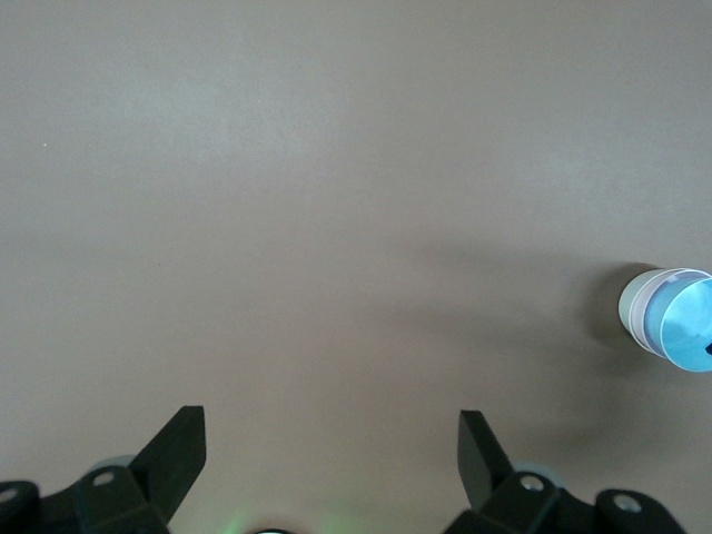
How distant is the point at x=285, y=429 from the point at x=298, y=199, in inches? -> 13 in.
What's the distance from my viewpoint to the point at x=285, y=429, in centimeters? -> 63 cm.
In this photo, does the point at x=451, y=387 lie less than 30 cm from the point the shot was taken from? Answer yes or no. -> No.
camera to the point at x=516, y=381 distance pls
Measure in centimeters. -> 62 cm.
